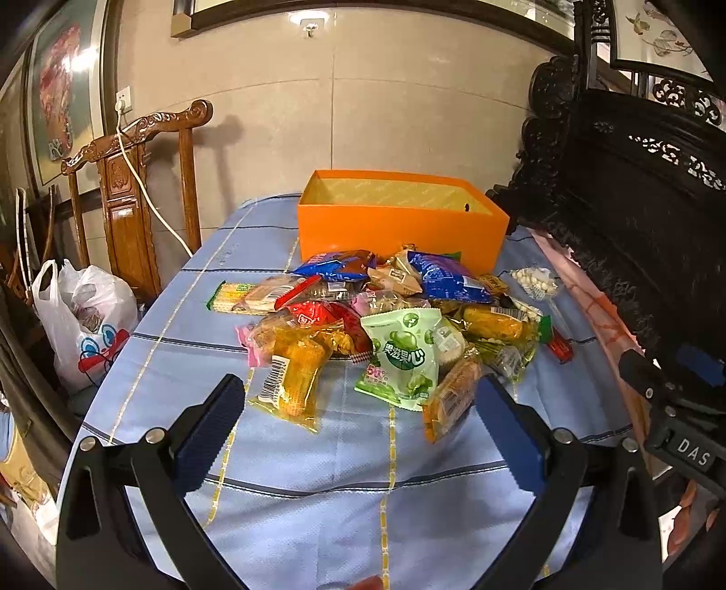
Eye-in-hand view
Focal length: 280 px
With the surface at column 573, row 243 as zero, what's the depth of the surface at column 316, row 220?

-65 mm, approximately.

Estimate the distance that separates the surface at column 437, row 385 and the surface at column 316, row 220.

I get 273 mm.

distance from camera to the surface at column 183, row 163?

467 mm from the camera.

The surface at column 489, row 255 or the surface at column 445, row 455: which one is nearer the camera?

The surface at column 445, row 455 is nearer.

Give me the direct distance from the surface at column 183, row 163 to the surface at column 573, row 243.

Best guess: 849 mm.

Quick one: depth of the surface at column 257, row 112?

Depth: 529 mm.

